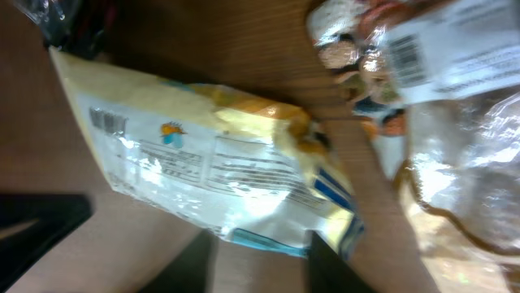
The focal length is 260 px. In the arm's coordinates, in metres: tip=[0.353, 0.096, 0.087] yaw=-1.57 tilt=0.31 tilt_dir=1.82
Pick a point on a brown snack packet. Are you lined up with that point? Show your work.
Brown snack packet: at (463, 163)
Going straight down, the gripper lands at: (295, 146)
Error right in the image ≈ 0.090 m
Error up in the image ≈ 0.002 m
Image right, in the arm's axes = (cos(yaw), sin(yaw)) = (cos(-1.57), sin(-1.57)) = (0.001, -1.000)
Image up, in the arm's axes = (-sin(yaw), cos(yaw)) = (1.000, 0.001)
Move = error right × image right + error up × image up = 0.090 × (0.001, -1.000) + 0.002 × (1.000, 0.001) = (0.002, -0.090) m
Target = tip + move = (0.353, 0.096) + (0.002, -0.090) = (0.355, 0.006) m
Distance to move = √(0.002² + (-0.090)²) = 0.090 m
Lined up (within 0.02 m)? 0.090 ≥ 0.02, so no
